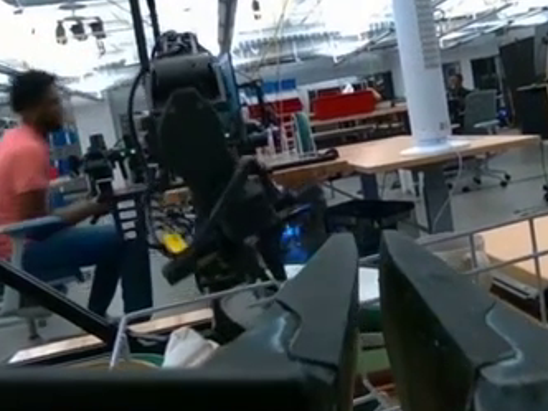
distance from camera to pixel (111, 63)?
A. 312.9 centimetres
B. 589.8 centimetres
B
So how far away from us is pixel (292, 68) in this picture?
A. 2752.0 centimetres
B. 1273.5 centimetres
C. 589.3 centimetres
C
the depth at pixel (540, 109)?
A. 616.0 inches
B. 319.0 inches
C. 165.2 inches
C
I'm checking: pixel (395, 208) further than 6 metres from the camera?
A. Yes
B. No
B
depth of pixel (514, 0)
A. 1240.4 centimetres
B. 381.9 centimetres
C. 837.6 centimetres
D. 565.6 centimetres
D
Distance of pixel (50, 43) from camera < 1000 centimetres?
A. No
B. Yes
B
